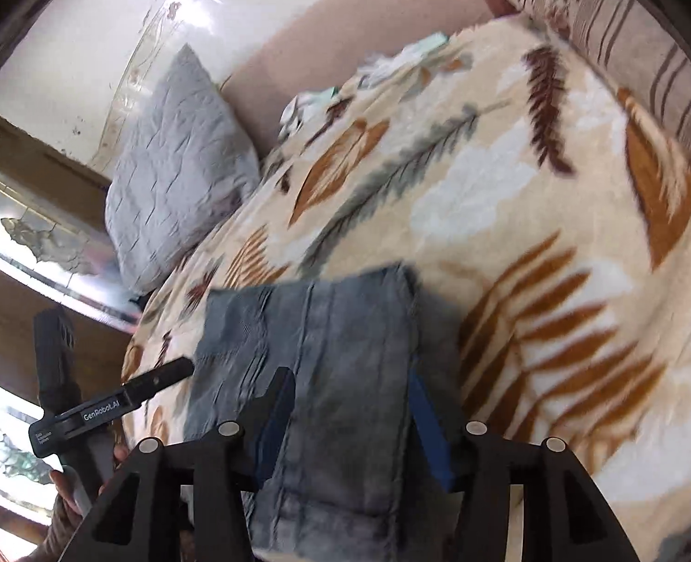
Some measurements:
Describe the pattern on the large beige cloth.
It has a print of leaves and fronds in brown, rust and grey tones.
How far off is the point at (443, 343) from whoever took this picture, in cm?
14.7
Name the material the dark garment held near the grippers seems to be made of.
Denim fabric
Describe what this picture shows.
Black grippers are at a piece of dark grey-blue clothing on a bed or sofa covered with a patterned cloth, with cushions around it.
